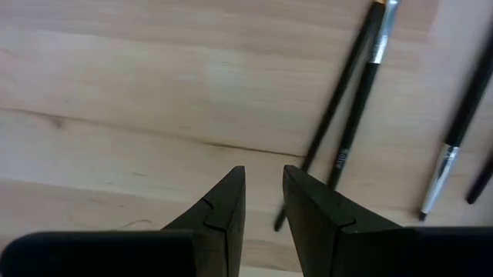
**Hey, is the silver ferrule near (449, 153) within 0.2m of your fingertips right now?**
yes

